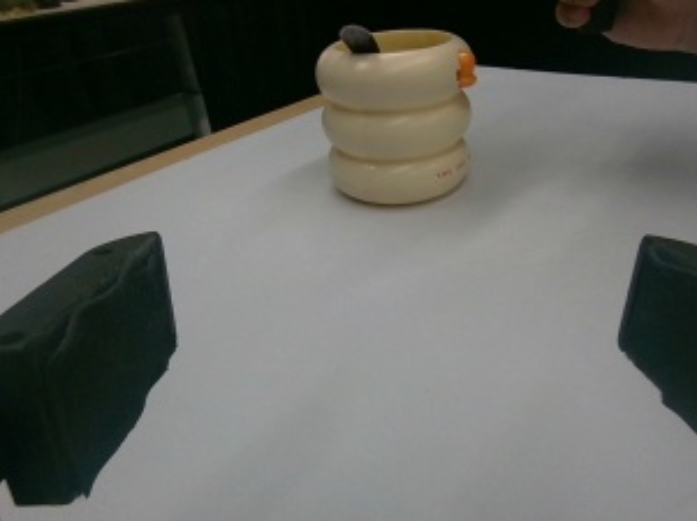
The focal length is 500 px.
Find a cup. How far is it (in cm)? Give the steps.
Pixel: (397, 114)
Opposite edges: (322, 113), (468, 121)
Apparent size = sqrt((468 - 322)^2 + (121 - 113)^2) = 146 px
Actual size: about 9.7 cm
Depth = focal length * actual size / apparent size = 500 * 9.7 / 146 = 33.2 cm
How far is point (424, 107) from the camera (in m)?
0.313
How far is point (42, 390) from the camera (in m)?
0.065
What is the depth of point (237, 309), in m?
0.272
